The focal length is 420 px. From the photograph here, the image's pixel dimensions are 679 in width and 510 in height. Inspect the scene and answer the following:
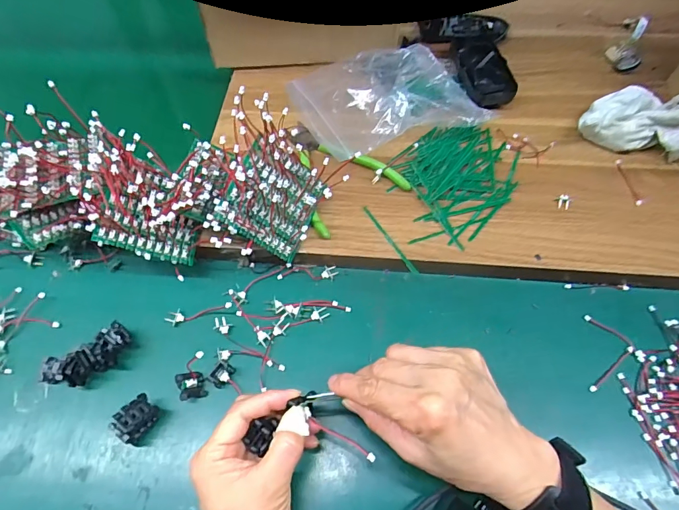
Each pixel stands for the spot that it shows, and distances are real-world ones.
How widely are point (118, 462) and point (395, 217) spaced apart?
31.5 centimetres

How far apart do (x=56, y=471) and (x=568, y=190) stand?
51.8 centimetres

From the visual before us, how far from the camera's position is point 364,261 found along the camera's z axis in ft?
1.318

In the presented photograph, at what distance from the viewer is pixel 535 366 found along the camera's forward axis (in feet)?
1.227

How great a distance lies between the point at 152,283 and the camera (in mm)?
411

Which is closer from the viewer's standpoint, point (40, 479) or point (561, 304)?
point (40, 479)

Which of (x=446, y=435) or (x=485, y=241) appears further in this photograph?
(x=485, y=241)

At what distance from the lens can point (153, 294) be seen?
1.327 feet

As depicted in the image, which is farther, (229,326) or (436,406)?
(229,326)

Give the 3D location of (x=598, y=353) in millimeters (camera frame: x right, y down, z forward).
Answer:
(229, 87, 373)

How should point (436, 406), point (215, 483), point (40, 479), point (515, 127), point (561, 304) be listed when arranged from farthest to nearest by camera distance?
point (515, 127)
point (561, 304)
point (40, 479)
point (215, 483)
point (436, 406)

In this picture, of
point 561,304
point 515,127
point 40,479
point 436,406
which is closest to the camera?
point 436,406

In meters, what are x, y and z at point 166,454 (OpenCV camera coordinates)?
(-0.138, 0.159, 0.337)

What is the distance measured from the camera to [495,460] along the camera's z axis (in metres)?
0.251

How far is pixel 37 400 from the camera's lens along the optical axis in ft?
1.176

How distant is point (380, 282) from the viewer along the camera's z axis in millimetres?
409

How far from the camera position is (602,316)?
390mm

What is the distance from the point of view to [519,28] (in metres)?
0.562

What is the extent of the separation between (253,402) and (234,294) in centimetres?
13.0

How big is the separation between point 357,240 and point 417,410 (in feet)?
0.627

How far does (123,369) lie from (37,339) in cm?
8.8

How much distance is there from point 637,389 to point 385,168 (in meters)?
0.297

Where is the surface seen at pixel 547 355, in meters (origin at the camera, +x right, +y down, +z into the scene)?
(0.185, 0.090, 0.376)
